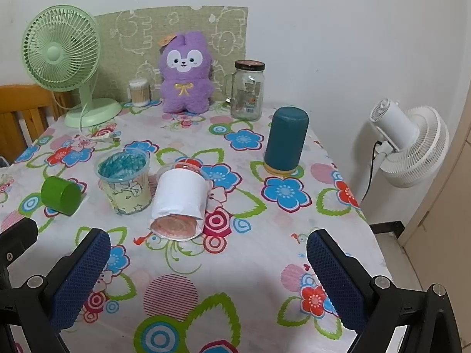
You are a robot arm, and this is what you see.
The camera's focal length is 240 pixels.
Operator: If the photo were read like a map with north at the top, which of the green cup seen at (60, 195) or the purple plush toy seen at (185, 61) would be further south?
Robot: the green cup
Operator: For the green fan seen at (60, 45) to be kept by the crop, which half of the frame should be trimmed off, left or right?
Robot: right
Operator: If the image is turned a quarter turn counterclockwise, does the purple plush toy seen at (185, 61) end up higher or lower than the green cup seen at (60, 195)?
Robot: higher
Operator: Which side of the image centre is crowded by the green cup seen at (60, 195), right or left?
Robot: left
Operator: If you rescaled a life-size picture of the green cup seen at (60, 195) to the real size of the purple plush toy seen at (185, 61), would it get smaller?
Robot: no
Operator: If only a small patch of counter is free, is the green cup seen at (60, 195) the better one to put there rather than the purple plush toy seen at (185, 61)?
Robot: yes
